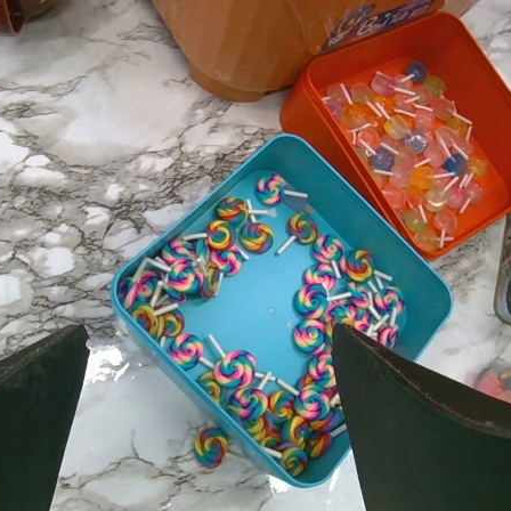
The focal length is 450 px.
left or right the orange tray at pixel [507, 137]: right
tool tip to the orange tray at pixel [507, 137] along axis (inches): 11.3
